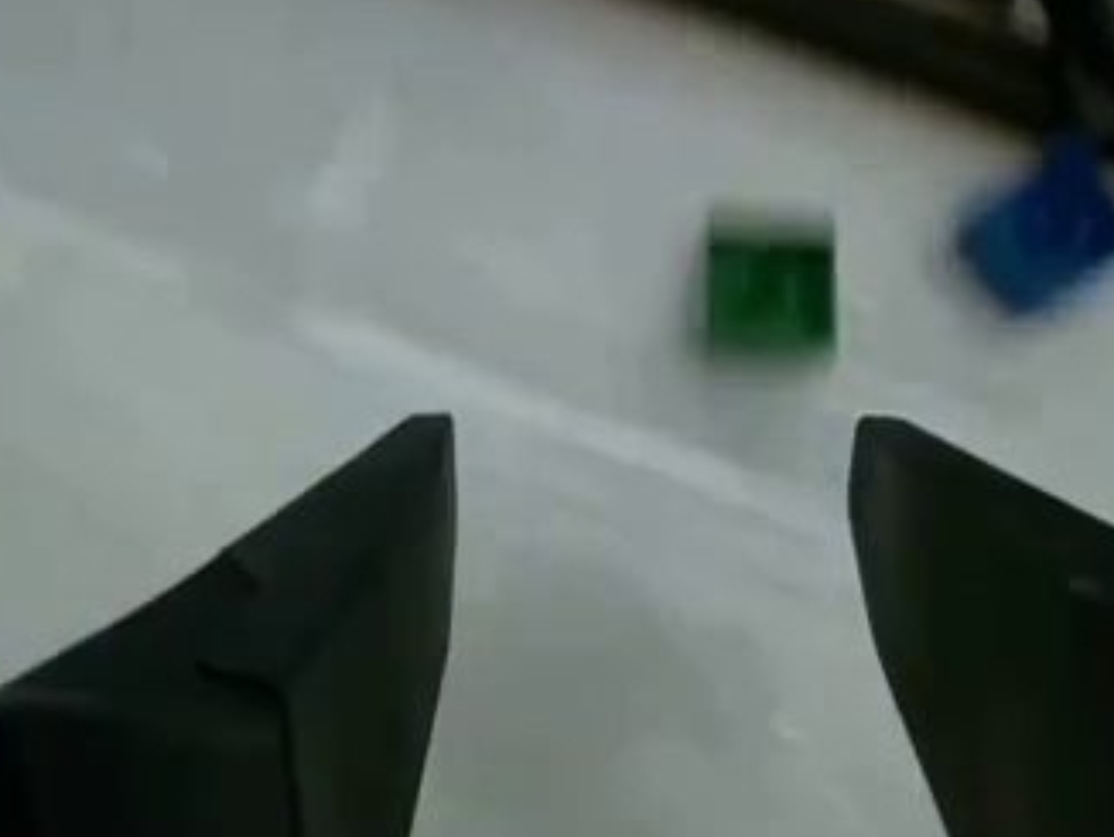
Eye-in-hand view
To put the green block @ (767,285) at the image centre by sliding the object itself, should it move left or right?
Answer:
Left
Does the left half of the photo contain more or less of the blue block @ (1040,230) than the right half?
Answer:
Less
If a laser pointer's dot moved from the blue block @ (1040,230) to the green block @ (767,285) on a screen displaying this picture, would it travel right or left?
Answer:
Left
